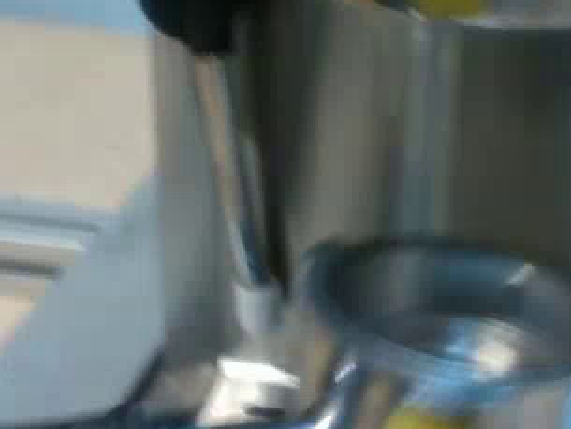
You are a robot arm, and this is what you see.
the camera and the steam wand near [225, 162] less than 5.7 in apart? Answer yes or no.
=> no
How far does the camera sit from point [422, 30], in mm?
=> I'd estimate 287 mm.
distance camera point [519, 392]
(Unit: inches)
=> 7.1 in, roughly.
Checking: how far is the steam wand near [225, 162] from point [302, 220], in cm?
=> I get 2.7 cm.
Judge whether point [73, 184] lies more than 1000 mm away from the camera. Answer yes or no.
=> no
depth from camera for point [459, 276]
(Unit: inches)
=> Point [459, 276] sits about 9.1 in away.
